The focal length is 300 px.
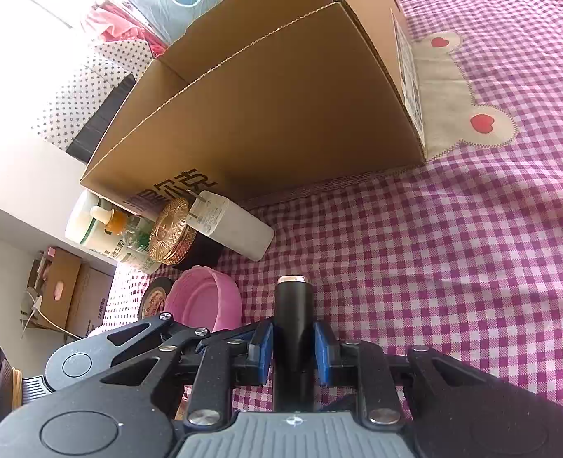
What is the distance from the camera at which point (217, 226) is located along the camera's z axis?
0.19m

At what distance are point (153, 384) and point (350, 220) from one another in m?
0.14

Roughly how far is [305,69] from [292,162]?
0.07 metres

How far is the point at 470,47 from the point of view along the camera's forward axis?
0.18 metres

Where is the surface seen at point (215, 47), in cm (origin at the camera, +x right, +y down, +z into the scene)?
(-8.4, -22.8, 33.2)

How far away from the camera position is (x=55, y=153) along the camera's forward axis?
0.80 metres

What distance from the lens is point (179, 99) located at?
0.503ft

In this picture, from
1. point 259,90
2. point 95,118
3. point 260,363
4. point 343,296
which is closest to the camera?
point 260,363

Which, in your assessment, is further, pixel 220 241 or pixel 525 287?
pixel 220 241

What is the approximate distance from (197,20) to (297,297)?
1.128ft

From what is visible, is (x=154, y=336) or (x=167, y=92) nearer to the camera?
(x=154, y=336)

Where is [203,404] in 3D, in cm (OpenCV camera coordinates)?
(-1.8, 3.8, 5.8)

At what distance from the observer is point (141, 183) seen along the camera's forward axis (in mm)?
256

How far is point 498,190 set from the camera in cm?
12.8

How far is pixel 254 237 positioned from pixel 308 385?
11.0cm

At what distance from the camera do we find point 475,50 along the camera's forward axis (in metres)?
0.17

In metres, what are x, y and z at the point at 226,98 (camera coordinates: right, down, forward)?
(-0.029, -0.068, 0.149)

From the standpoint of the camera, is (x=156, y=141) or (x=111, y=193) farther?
(x=111, y=193)

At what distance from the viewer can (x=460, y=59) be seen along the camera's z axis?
17.9cm

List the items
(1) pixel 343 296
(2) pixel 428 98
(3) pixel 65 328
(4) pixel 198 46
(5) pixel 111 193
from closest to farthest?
(1) pixel 343 296 < (2) pixel 428 98 < (5) pixel 111 193 < (4) pixel 198 46 < (3) pixel 65 328

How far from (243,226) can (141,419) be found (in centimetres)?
15.5

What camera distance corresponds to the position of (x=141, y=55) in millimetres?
1119

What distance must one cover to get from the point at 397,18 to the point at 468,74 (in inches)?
2.74
